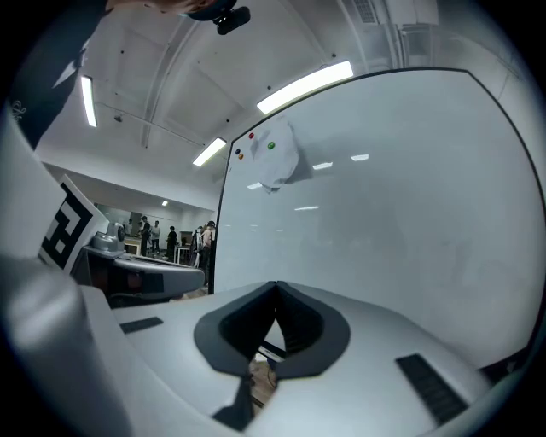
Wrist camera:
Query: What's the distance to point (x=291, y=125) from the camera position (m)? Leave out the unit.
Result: 0.417
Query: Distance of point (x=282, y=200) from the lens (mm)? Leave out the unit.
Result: 379
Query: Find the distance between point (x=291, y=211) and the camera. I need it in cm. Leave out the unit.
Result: 35.3
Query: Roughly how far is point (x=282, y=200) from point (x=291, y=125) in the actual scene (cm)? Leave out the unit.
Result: 29.4
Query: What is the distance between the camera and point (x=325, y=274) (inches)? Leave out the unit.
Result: 10.4
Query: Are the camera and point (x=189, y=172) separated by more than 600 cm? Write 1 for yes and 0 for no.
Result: 0
